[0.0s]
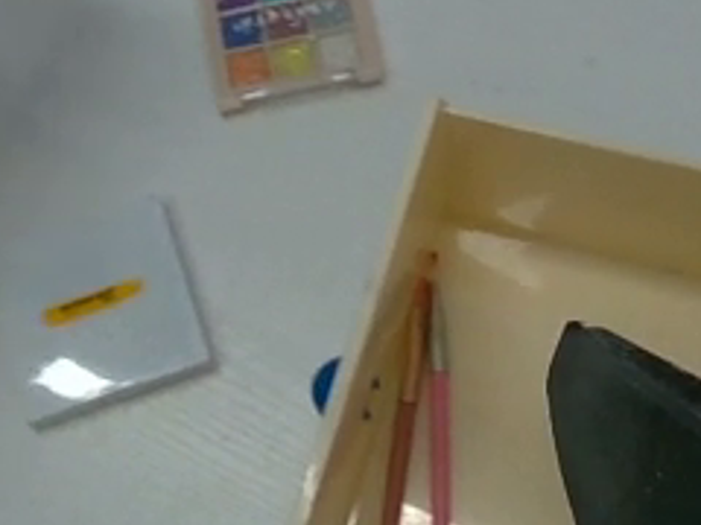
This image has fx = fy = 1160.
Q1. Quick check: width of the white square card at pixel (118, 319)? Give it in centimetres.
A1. 7.1

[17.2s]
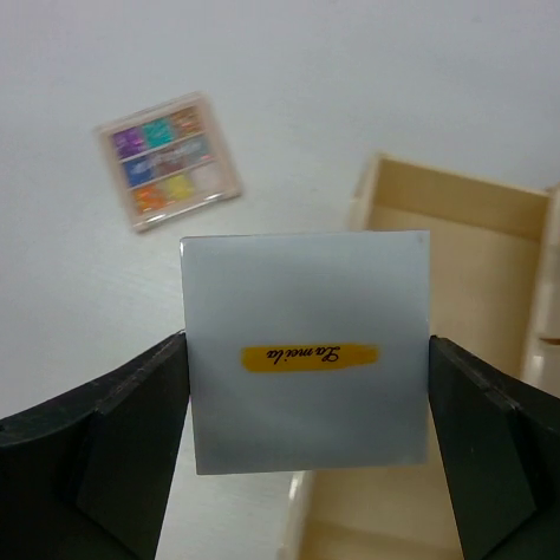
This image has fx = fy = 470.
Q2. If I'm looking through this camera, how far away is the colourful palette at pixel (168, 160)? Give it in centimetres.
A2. 29.4

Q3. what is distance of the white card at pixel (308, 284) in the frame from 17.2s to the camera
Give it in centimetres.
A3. 14.5

